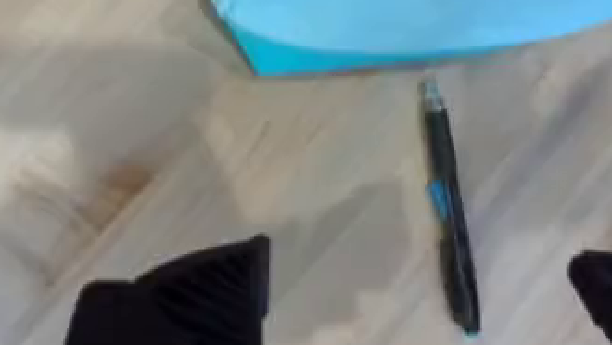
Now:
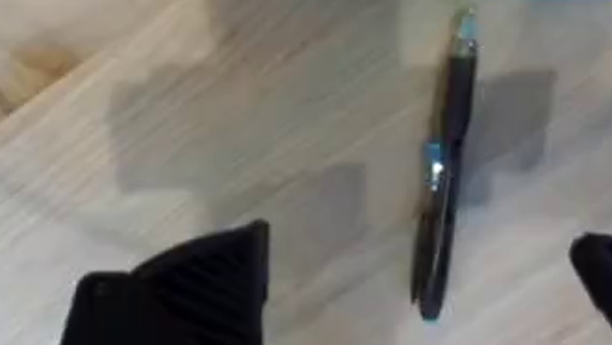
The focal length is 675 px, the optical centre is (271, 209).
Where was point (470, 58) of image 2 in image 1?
[441, 111]
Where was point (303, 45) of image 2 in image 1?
[318, 129]
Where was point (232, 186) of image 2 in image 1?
[289, 254]
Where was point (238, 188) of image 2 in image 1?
[293, 254]
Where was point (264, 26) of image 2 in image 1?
[286, 121]
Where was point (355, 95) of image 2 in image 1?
[365, 159]
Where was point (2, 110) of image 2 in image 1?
[95, 229]
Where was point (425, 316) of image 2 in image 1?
[469, 331]
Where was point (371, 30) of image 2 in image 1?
[364, 108]
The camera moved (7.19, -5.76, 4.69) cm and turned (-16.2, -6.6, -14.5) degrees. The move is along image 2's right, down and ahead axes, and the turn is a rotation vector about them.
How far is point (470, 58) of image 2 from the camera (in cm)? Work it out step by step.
Match in image 1: (441, 111)
Lens distortion: small
With the camera's turn undone = (441, 111) rotated by (16.2, 6.6, 14.5) degrees = (591, -40)
Disparity in x = 591 − 470 = 121 px
Pixels from centre = 591 − 271 = 320 px
Depth = (focal length × move right − pixels from centre × move ahead) / disparity = (675 × 7.19 − 320 × 4.69) / 121 = (4853.25 − 1500.8) / 121 = 3352.45 / 121 = 27.7 cm
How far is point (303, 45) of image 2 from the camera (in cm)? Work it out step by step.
Match in image 1: (318, 129)
Lens distortion: small
With the camera's turn undone = (318, 129) rotated by (16.2, 6.6, 14.5) degrees = (450, -51)
Disparity in x = 450 − 303 = 147 px
Pixels from centre = 450 − 271 = 179 px
Depth = (focal length × move right − pixels from centre × move ahead) / disparity = (675 × 7.19 − 179 × 4.69) / 147 = (4853.25 − 839.51) / 147 = 4013.74 / 147 = 27.3 cm
